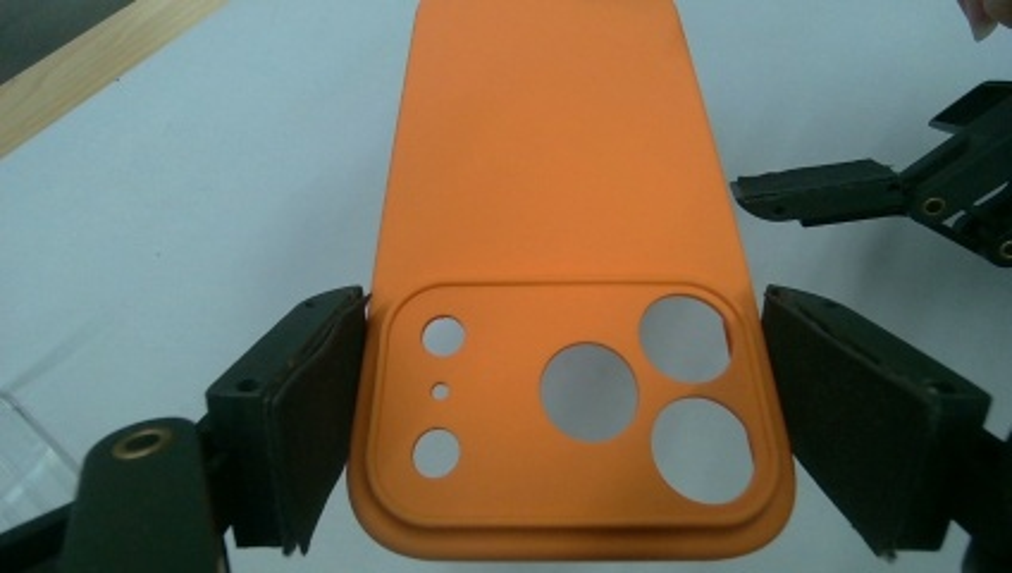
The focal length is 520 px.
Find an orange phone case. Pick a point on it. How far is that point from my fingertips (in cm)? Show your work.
Where the fingertips would meet: at (551, 320), depth ≈ 11.4 cm
Orange phone case: at (559, 218), depth ≈ 9.7 cm
Ahead = object depth - fingertip depth = 9.7 - 11.4 = -1.7 cm
Right of the fingertips ≈ 0.0 cm
Down from the fingertips ≈ -2.0 cm
Distance = √(ahead² + right² + down²) = √((-1.7)² + 0.0² + (-2.0)²) = 2.6 cm
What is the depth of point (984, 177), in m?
0.13
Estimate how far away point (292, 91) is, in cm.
31.0
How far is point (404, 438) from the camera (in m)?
0.08
